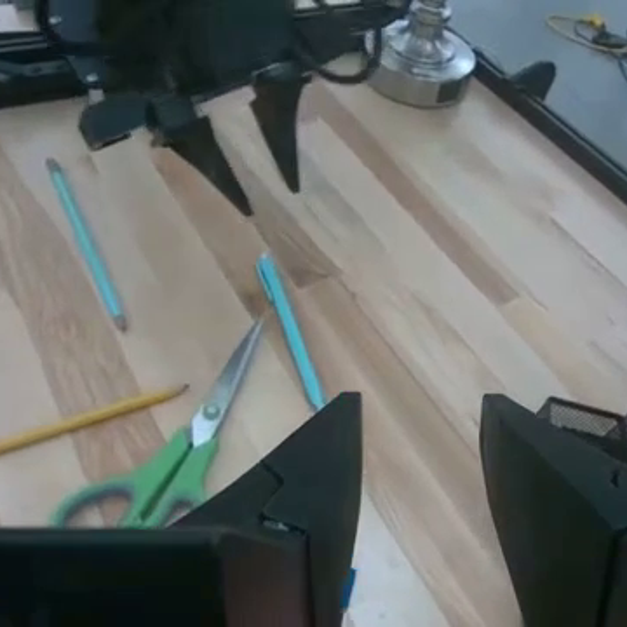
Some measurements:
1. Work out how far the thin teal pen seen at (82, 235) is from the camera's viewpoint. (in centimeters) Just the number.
41.5
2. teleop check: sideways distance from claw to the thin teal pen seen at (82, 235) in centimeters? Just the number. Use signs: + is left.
+22.3
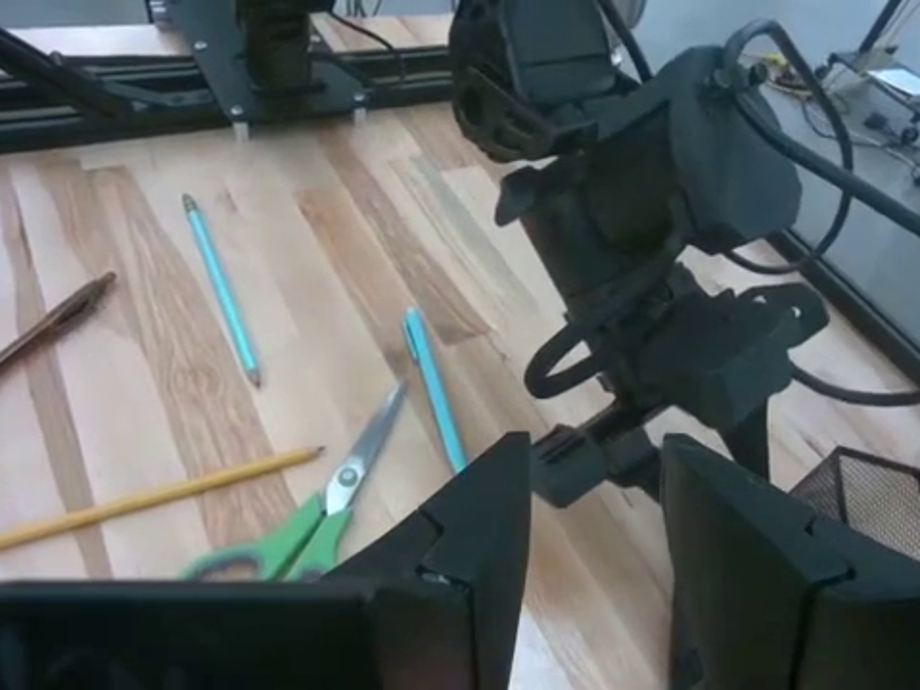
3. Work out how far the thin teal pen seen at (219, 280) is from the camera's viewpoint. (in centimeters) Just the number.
42.9
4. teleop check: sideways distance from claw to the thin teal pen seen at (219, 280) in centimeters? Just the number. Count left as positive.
+23.3
